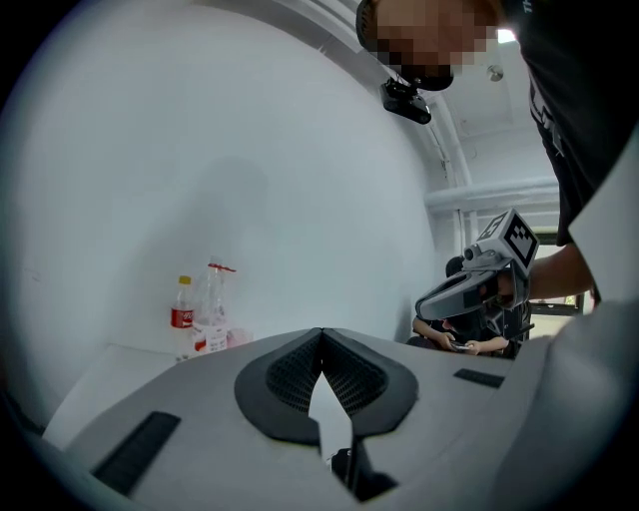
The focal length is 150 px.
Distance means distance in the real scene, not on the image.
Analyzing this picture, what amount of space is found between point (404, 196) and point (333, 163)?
78.7 cm

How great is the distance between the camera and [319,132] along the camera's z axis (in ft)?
1.88

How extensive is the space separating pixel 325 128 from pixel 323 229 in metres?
0.50

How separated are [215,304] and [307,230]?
0.38m

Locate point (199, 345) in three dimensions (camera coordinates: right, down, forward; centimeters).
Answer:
(-28.6, 21.3, 26.9)

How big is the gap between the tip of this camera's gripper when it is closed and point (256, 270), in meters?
0.38

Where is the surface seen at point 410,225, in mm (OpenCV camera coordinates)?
(765, -261, 1147)

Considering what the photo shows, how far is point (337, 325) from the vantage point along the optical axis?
64.0cm

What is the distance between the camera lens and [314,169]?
55.5 cm

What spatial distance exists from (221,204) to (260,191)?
0.412 feet

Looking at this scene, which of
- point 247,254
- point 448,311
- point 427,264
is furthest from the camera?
point 427,264

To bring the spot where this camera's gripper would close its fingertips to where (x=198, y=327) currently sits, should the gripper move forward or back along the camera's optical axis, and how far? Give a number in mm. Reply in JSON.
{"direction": "forward", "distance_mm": 163}

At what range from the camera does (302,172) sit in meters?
0.52

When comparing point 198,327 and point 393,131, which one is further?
point 393,131

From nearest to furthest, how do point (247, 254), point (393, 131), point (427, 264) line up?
point (247, 254), point (393, 131), point (427, 264)

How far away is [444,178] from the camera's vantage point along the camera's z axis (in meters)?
1.52

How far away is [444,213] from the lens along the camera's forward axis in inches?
60.50

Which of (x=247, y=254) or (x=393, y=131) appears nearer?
(x=247, y=254)

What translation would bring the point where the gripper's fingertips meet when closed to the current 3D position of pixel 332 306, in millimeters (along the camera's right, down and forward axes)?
(47, 163, 507)

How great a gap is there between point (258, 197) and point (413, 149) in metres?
1.89

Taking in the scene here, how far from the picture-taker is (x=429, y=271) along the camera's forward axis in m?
1.55

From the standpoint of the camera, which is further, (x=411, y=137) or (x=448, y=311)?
(x=411, y=137)

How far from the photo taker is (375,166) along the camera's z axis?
2.731 ft

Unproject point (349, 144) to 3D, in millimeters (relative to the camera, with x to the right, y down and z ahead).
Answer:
(160, -598, 691)

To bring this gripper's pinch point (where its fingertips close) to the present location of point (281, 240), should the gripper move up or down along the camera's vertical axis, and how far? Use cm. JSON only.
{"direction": "up", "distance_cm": 10.5}

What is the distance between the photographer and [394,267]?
3.152 feet

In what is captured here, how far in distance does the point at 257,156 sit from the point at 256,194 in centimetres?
13.5
